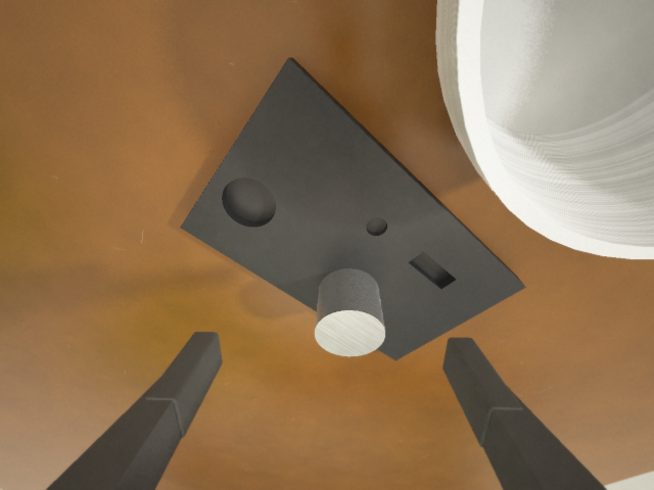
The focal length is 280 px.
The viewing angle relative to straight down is 34 deg.
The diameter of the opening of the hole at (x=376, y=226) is 0.5 inches.
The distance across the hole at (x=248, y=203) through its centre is 1.2 inches.
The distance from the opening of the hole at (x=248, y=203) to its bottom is 0.3 inches.
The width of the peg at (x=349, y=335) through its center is 1.6 inches.
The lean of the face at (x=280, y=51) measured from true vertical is 90 deg.
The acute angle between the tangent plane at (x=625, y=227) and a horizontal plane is 84 deg.
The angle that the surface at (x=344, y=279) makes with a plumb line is 0 deg.
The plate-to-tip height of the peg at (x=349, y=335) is 1.4 inches.
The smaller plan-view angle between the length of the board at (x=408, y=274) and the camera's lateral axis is 40 deg.
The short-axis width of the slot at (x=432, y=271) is 0.5 inches.
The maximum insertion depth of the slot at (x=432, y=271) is 0.3 inches.
